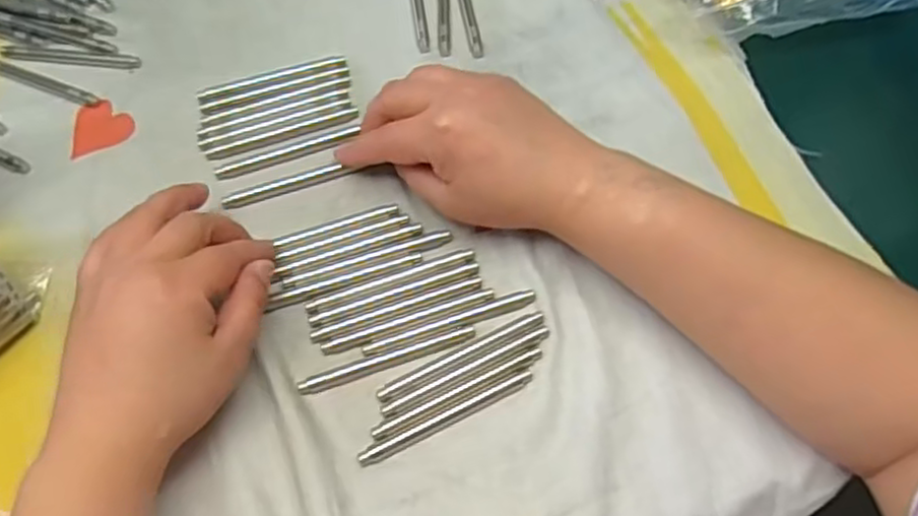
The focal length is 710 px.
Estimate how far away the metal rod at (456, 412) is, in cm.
34.9
